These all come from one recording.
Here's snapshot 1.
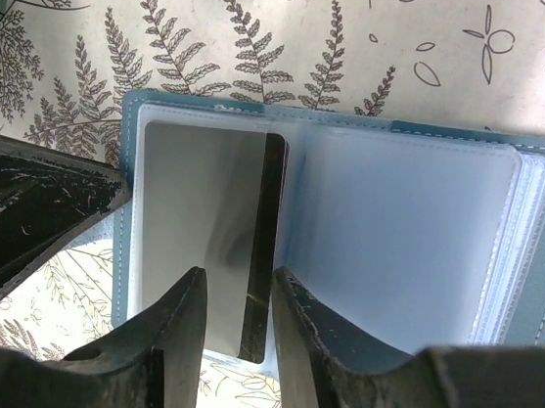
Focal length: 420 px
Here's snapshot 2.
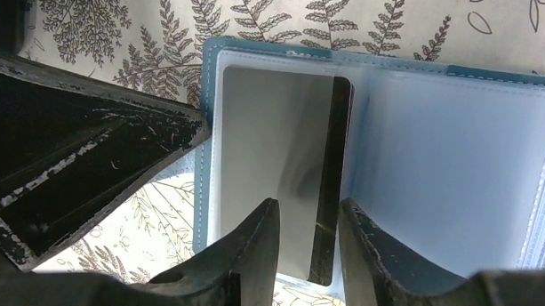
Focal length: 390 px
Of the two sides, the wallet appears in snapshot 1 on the right.
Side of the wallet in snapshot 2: right.
